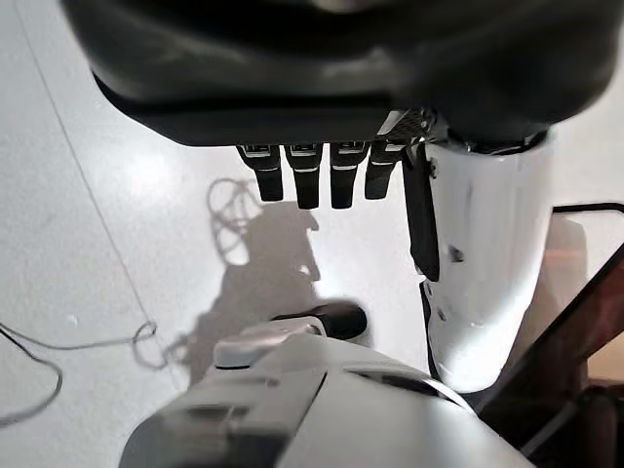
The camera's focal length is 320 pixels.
**depth check: point (604, 196) vs point (153, 336), which is farther**
Point (604, 196).

**How far into the scene is point (149, 369), counting from the camera? A rough figure will do. Don't use digits.**
Fifty-two centimetres.

**What depth would a depth sensor at the camera report for point (29, 269)? A rough figure will do. Don't use digits.**
Fifty-two centimetres.

**Along the viewing direction, how far away is point (209, 211)? A rough figure will do. Don't use digits.**
Fifty-five centimetres.

**Where along the depth axis is point (568, 227), counting from the camera? A rough figure will do. Don't use digits.**
Sixty-three centimetres.

**What's the depth of point (257, 230) in this frame? A rough figure will do. Don't use digits.**
Fifty-six centimetres.

